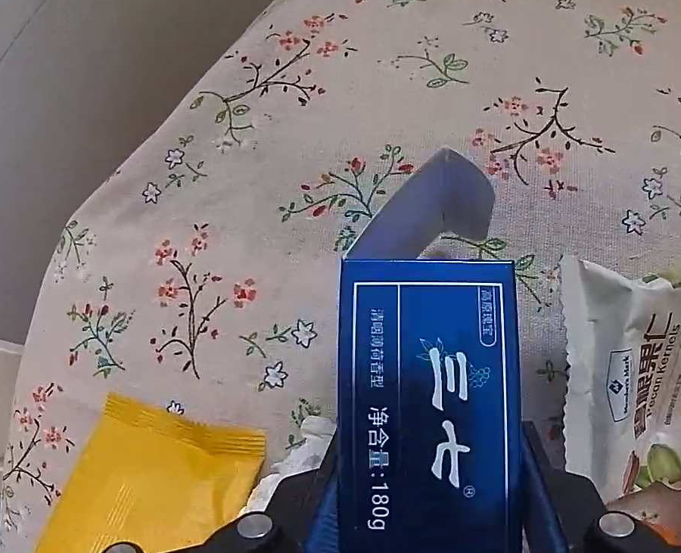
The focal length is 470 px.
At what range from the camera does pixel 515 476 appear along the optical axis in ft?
0.292

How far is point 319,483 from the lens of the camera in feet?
0.300

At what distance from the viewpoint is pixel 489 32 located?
0.616ft

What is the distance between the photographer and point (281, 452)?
0.511 feet

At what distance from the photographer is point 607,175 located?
15.6 cm

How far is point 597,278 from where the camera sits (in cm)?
12.0

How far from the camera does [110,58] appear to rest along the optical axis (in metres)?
0.324

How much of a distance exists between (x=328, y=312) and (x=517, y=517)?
0.099m

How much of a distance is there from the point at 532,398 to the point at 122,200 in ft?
0.642

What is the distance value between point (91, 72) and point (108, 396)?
0.896 ft

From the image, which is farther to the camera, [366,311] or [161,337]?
[161,337]

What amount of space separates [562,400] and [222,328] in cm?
12.6

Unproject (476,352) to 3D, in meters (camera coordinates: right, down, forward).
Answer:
(0.030, 0.017, 0.098)

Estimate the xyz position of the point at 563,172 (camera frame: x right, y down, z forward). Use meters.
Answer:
(0.083, -0.042, 0.160)

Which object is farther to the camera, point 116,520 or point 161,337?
point 161,337

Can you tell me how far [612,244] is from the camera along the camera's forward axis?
0.148 meters

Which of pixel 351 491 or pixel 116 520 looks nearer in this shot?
pixel 351 491

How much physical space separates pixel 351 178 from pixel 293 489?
12.1 centimetres

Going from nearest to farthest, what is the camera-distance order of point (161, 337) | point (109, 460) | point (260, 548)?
1. point (260, 548)
2. point (109, 460)
3. point (161, 337)

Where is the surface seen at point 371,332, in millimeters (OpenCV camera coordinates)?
(7, 12, 102)

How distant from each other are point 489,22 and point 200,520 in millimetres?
235

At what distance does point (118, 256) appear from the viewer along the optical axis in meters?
0.196

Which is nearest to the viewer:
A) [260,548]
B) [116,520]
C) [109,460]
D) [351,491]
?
[260,548]
